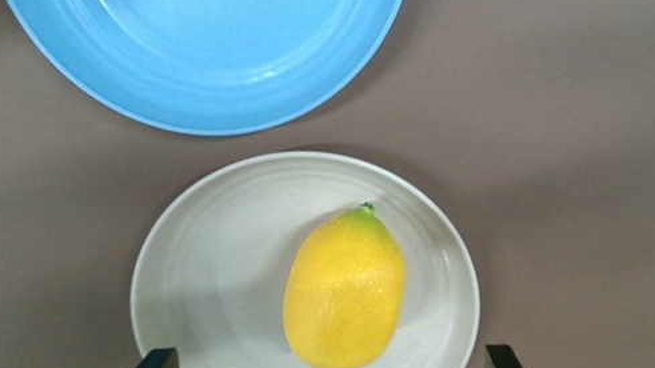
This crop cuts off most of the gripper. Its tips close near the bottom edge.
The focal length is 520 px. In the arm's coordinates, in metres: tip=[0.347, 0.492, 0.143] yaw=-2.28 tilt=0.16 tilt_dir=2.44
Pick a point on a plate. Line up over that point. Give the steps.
Plate: at (214, 263)
Going straight down, the gripper lands at: (343, 228)
Gap right in the picture ≈ -0.076 m
Gap up in the picture ≈ -0.031 m
Picture right, in the arm's axes = (cos(yaw), sin(yaw)) = (cos(-2.28), sin(-2.28)) = (-0.651, -0.759)
Picture up, in the arm's axes = (-sin(yaw), cos(yaw)) = (0.759, -0.651)
Move = gap right * picture right + gap up * picture up = -0.076 * (-0.651, -0.759) + (-0.031) * (0.759, -0.651) = (0.026, 0.078) m
Goal = tip + move = (0.347, 0.492) + (0.026, 0.078) = (0.373, 0.570) m
Distance to move = sqrt(0.026^2 + 0.078^2) = 0.082 m
Lined up before moving (within 0.02 m)? 0.082 >= 0.02, so no
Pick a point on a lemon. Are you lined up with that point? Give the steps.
Lemon: at (347, 274)
Going straight down, the gripper lands at: (343, 228)
Gap right in the picture ≈ 0.002 m
Gap up in the picture ≈ -0.015 m
Picture right, in the arm's axes = (cos(yaw), sin(yaw)) = (cos(-2.28), sin(-2.28)) = (-0.651, -0.759)
Picture up, in the arm's axes = (-sin(yaw), cos(yaw)) = (0.759, -0.651)
Move = gap right * picture right + gap up * picture up = 0.002 * (-0.651, -0.759) + (-0.015) * (0.759, -0.651) = (-0.013, 0.008) m
Goal = tip + move = (0.347, 0.492) + (-0.013, 0.008) = (0.334, 0.500) m
Distance to move = sqrt((-0.013)^2 + 0.008^2) = 0.015 m
Lined up (within 0.02 m)? 0.015 < 0.02, so yes
